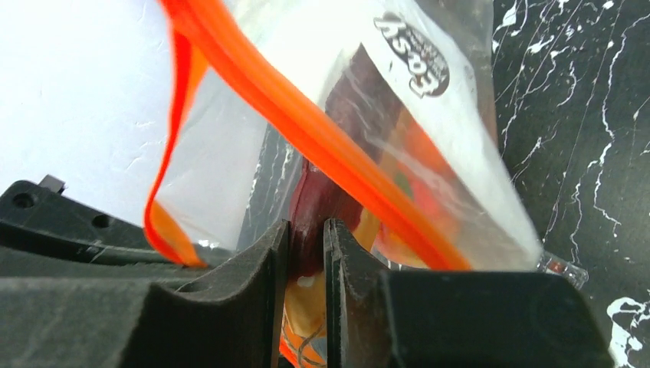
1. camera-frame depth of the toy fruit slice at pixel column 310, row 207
0.135 metres
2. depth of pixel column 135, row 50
0.516 metres
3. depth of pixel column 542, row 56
0.308 metres
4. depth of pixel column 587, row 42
0.284 metres
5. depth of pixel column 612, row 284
0.248 metres
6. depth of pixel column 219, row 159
0.642 metres
